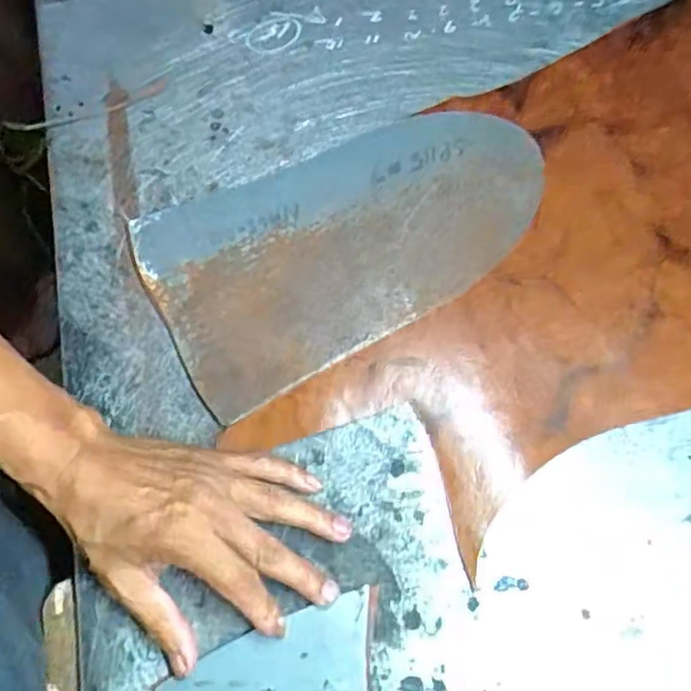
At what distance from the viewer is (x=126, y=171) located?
476 millimetres

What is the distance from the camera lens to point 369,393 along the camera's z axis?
41.1cm

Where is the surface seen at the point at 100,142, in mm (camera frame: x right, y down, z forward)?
(-185, -153, 482)

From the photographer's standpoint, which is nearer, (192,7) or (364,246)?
(364,246)

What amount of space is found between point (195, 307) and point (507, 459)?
0.744ft

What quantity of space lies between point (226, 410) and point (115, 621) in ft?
0.44

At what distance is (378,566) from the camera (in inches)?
14.78

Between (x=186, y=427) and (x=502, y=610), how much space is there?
0.719 feet

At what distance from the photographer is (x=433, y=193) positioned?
46.4 centimetres

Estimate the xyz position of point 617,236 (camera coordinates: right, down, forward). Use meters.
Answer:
(0.187, -0.075, 0.439)

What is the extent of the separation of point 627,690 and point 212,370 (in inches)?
11.97

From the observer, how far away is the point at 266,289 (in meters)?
0.44

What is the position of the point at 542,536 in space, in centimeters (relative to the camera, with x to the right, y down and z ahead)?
(11.7, 11.3, 38.0)

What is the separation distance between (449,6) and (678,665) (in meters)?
0.50

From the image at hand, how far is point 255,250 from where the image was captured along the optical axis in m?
0.45

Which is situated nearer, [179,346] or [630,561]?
[630,561]

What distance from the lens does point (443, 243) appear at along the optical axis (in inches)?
17.61

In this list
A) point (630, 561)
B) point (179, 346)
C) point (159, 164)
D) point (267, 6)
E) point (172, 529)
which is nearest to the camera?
point (172, 529)

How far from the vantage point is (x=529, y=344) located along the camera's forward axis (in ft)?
1.37

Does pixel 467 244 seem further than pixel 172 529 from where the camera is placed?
Yes

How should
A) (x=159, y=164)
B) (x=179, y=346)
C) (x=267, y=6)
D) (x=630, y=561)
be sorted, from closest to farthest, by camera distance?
(x=630, y=561) < (x=179, y=346) < (x=159, y=164) < (x=267, y=6)

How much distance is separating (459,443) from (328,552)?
4.08 inches

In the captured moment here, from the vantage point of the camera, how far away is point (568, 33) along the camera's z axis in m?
0.52
